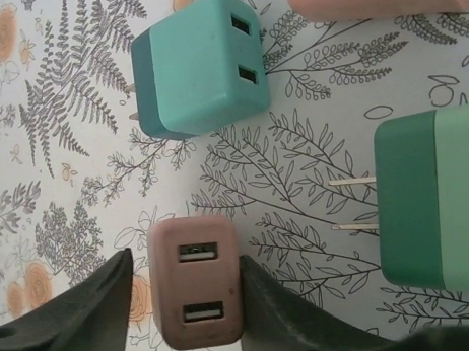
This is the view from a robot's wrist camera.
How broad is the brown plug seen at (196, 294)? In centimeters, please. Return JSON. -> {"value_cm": 2.8}
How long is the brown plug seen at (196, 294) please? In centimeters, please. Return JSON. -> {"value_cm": 4.0}
